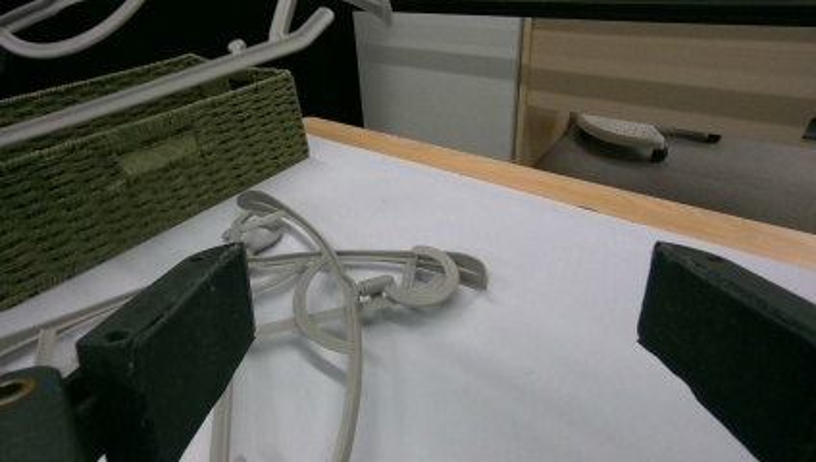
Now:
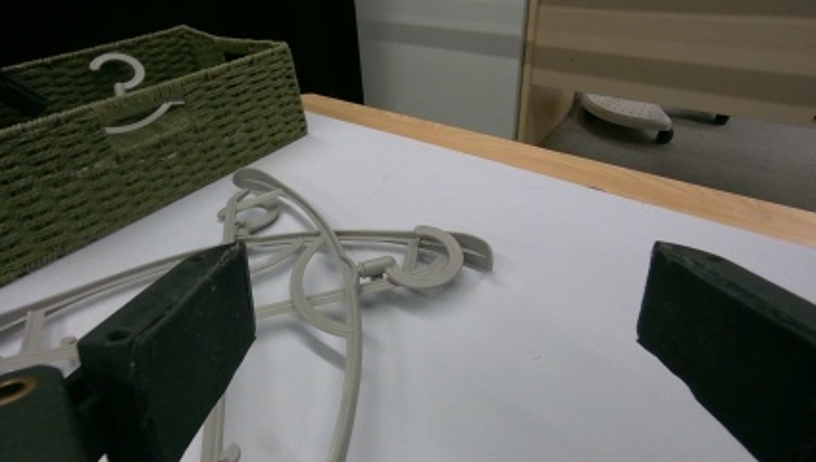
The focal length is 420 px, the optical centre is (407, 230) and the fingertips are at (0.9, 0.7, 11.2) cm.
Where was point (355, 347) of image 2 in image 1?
[355, 362]
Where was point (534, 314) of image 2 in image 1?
[528, 330]
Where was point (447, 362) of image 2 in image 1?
[444, 377]
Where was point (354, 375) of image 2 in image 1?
[355, 390]
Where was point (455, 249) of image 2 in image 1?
[451, 268]
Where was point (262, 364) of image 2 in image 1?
[265, 381]
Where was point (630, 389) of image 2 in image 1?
[622, 398]
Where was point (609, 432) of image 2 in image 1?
[602, 439]
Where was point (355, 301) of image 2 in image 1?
[355, 318]
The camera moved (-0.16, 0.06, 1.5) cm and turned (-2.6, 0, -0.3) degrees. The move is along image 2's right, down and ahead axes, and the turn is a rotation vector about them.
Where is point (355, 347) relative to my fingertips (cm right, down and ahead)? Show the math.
Match in image 1: (355, 362)
Lens distortion: small
Corrected for the turn = (355, 362) rotated by (2.6, 0, 0.3) degrees = (355, 341)
Parallax in y = 341 - 347 = -6 px, too small to triangulate
Depth by eye ≈ 26.7 cm
Right of the camera = (x - centre x) × depth / focal length = (355 - 407) × 26.7 / 420 = -3.3 cm
Down from the camera = (y - centre y) × depth / focal length = (347 - 230) × 26.7 / 420 = 7.4 cm
Offset = (right, down, depth) - fingertips = (-3.3, 7.4, 26.7) - (0.9, 0.7, 11.2) = (-4.2, 6.7, 15.5) cm
Would the fingertips close on that exact spot? no
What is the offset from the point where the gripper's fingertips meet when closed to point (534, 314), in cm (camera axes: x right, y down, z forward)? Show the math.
Match in image 1: (528, 330)
Lens distortion: small
Corrected for the turn = (528, 330) rotated by (2.6, 0, 0.3) degrees = (526, 311)
Parallax in x = 526 - 534 = -8 px, too small to triangulate
Depth by eye ≈ 30.5 cm
Right of the camera = (x - centre x) × depth / focal length = (534 - 407) × 30.5 / 420 = 9.2 cm
Down from the camera = (y - centre y) × depth / focal length = (314 - 230) × 30.5 / 420 = 6.1 cm
Offset = (right, down, depth) - fingertips = (9.2, 6.1, 30.5) - (0.9, 0.7, 11.2) = (8.3, 5.4, 19.3) cm
Would the fingertips close on that exact spot? no
